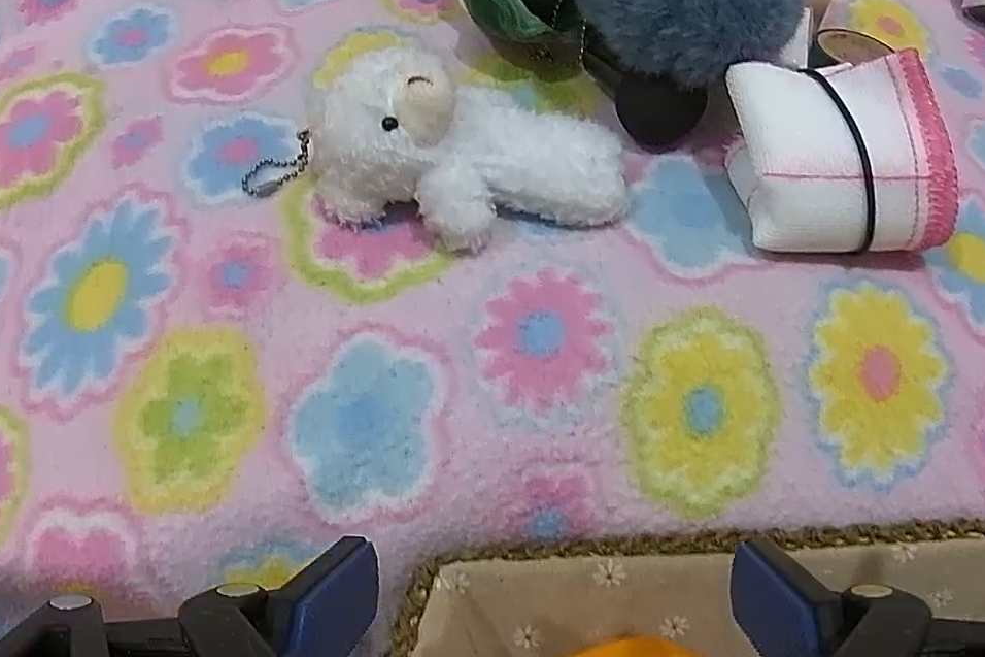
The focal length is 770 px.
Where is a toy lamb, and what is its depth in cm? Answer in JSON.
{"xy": [396, 130], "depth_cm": 23.4}
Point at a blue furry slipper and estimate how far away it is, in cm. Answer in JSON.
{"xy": [687, 0], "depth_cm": 24.6}
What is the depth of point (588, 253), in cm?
25.8
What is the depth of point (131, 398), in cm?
21.8
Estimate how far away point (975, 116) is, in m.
0.340
